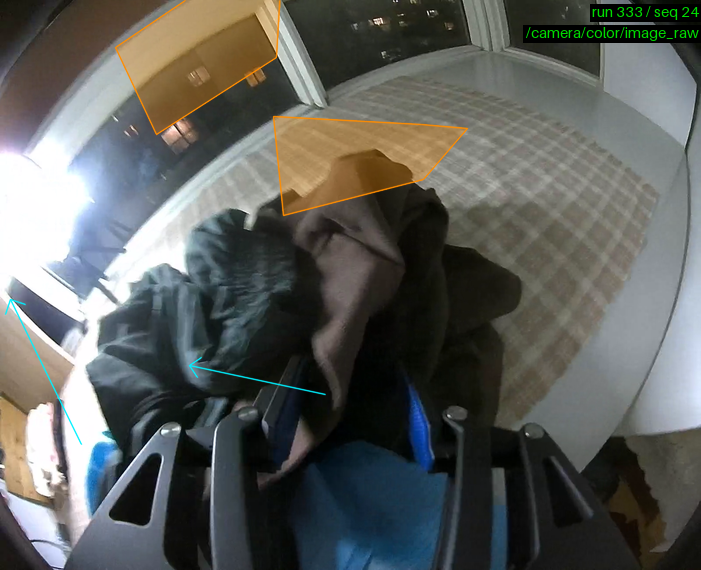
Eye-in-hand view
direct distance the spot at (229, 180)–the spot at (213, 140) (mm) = 148
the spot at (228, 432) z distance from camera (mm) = 62
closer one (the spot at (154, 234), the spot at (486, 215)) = spot at (486, 215)
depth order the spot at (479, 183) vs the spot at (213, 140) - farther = spot at (213, 140)
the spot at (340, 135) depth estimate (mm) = 447
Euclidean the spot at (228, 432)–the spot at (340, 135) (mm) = 509
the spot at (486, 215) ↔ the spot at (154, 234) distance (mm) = 691
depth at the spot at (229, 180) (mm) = 502
